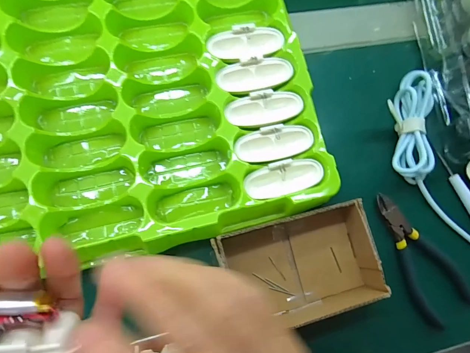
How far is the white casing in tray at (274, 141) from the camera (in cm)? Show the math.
Opposite edges: (234, 152), (313, 135)
Real size ≈ 6.9 cm
Size in the image = sqrt((313 - 234)^2 + (152 - 135)^2) = 81 px
Focal length ≈ 300 px
Distance = focal length * real size / size in the image = 300 * 6.9 / 81 = 25.6 cm
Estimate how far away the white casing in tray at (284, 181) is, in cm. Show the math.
Opposite edges: (244, 189), (323, 168)
Real size ≈ 6.9 cm
Size in the image = sqrt((323 - 244)^2 + (189 - 168)^2) = 82 px
Distance = focal length * real size / size in the image = 300 * 6.9 / 82 = 25.2 cm
